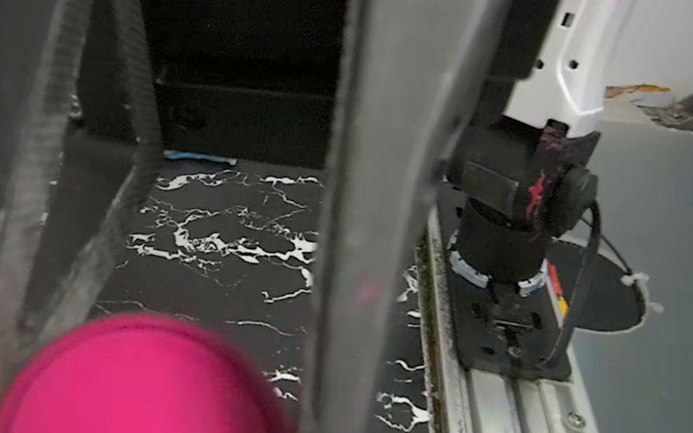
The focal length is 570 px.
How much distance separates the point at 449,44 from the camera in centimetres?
6.8

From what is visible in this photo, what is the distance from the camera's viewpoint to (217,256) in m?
0.529

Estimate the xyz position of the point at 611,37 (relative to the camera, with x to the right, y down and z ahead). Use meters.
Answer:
(0.145, -0.101, 0.399)

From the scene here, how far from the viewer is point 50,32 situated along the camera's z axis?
6.8 cm

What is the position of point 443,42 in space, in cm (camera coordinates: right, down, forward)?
(1.0, -1.8, 6.8)

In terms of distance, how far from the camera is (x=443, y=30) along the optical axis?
0.224 feet

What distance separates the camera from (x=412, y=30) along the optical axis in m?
0.068

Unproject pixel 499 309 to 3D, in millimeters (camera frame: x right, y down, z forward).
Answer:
(104, 63, 516)

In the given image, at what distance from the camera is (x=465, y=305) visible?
1.702ft

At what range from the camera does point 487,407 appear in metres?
0.471

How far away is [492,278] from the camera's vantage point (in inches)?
20.59

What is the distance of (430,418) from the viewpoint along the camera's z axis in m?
0.460
